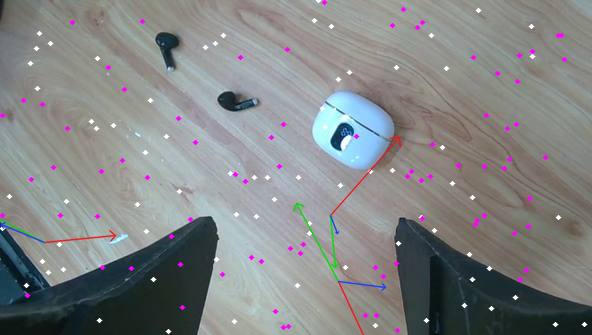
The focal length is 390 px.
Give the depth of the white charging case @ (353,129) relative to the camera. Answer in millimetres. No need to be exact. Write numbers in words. two hundred fifty-three millimetres
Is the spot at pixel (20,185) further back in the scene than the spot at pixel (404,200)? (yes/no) yes
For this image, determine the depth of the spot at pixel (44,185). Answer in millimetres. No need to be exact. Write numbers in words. four hundred thirty-two millimetres
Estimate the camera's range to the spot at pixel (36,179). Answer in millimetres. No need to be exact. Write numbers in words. four hundred thirty-eight millimetres
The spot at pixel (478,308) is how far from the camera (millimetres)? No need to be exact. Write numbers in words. sixty-five millimetres
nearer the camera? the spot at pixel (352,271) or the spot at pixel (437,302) the spot at pixel (437,302)
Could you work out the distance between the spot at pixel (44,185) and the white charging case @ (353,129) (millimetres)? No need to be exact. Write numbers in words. three hundred sixty-three millimetres
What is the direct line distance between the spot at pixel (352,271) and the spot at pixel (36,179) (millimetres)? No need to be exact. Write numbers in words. three hundred seventy-one millimetres
